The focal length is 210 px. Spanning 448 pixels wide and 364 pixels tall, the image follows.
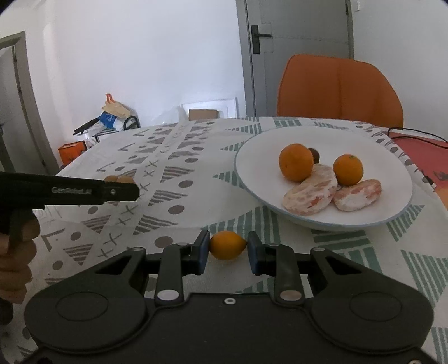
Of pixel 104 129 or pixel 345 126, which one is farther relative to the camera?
pixel 104 129

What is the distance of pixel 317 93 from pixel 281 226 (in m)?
0.601

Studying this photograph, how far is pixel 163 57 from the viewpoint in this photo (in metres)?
1.460

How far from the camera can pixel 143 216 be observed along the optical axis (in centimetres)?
22.4

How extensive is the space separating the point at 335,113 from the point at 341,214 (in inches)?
23.51

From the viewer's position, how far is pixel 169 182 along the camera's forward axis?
27.6 centimetres

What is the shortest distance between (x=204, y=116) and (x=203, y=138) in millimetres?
1379

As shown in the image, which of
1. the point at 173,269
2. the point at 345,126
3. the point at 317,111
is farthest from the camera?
the point at 317,111

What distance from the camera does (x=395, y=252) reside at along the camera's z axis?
0.472 ft

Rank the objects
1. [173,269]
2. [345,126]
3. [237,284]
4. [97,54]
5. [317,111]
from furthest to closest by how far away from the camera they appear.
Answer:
1. [97,54]
2. [317,111]
3. [345,126]
4. [237,284]
5. [173,269]

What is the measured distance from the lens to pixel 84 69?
1522 millimetres

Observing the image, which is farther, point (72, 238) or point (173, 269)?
point (72, 238)

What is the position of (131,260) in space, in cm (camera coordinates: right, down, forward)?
(-4.1, 3.1, 7.6)

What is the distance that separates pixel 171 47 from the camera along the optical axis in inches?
55.16

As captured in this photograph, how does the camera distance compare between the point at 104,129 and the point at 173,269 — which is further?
the point at 104,129

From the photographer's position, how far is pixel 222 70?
1483mm

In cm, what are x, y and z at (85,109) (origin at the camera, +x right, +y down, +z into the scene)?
(-158.6, -83.2, 178.6)

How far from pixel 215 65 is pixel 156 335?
5.709ft

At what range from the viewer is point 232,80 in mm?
1529

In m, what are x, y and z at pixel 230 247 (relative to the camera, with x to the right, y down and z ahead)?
(0.000, 0.040, 0.129)

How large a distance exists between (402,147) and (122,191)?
48.5 centimetres

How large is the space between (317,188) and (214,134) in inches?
10.10

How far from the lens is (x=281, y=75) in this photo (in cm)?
143.1
